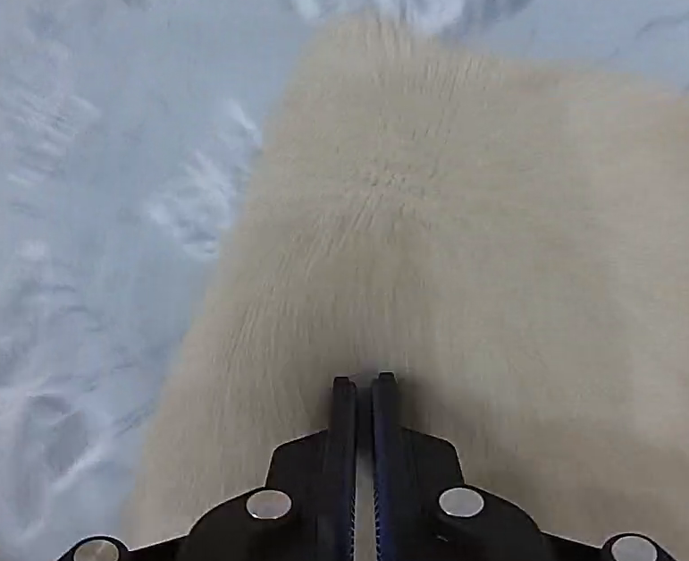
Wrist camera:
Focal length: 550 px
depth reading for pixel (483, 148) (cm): 16.5
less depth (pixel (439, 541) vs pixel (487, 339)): pixel (439, 541)
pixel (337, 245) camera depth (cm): 16.5
